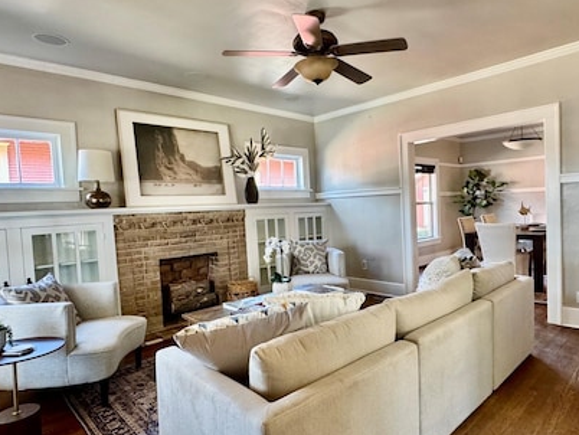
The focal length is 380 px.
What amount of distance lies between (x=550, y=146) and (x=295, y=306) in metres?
3.29

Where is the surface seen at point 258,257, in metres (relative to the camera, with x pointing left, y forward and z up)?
(0.37, 5.03, -0.53)

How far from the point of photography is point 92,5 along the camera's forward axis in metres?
2.74

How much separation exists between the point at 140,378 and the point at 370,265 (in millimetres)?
3372

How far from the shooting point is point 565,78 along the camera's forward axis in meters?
3.40

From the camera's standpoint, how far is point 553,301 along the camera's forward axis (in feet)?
11.7

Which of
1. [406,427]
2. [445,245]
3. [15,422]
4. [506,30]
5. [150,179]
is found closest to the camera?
[406,427]

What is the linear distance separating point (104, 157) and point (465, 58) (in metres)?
3.70

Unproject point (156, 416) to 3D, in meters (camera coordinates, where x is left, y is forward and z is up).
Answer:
(0.83, 2.52, -1.29)

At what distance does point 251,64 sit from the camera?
3.79 metres

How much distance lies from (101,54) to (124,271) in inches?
81.4

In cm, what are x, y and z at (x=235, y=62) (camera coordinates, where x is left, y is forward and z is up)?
(49, 377, 150)

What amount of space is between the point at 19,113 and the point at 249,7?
2.42m

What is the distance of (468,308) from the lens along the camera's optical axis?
7.21ft

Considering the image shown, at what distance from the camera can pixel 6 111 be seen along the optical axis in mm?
3660

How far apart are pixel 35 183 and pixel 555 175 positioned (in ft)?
16.4

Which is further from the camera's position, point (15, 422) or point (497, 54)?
point (497, 54)

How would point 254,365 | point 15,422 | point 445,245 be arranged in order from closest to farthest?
1. point 254,365
2. point 15,422
3. point 445,245

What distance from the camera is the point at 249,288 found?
443cm

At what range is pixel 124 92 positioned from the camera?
4305 millimetres

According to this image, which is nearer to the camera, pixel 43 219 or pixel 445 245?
pixel 43 219

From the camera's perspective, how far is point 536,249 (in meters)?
4.70

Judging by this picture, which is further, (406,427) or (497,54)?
(497,54)
